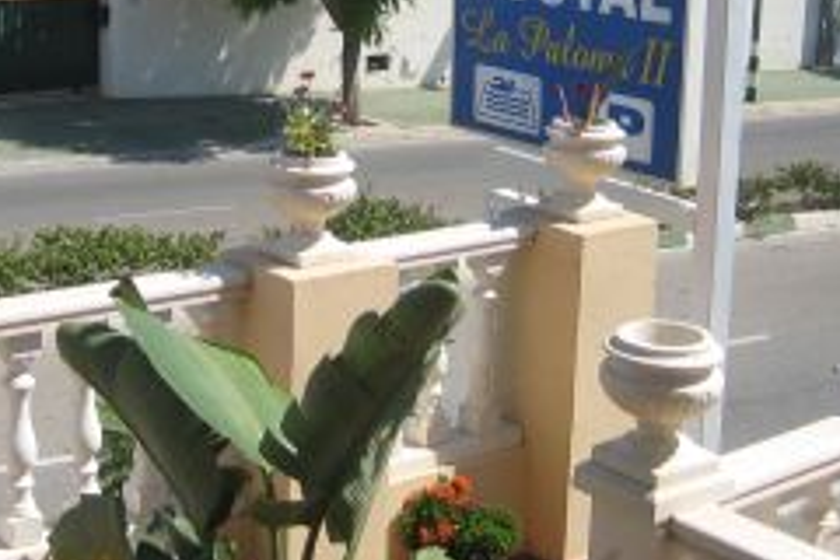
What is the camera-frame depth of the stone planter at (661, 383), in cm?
416.0
